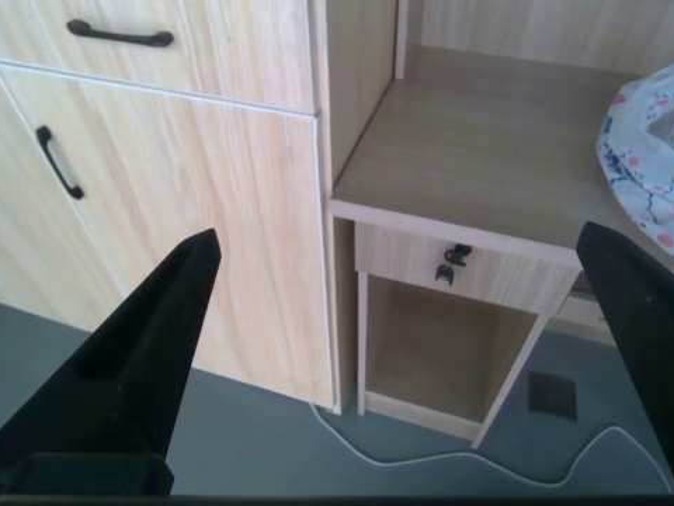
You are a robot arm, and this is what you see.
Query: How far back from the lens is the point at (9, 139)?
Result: 76.2 cm
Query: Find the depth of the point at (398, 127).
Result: 68.9 cm
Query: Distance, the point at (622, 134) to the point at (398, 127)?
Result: 29.2 cm
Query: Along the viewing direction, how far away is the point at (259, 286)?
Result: 79.1 cm
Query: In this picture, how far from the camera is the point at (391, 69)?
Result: 75.9 cm
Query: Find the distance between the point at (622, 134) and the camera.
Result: 54.5 cm
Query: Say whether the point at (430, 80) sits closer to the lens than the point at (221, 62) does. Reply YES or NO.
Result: NO
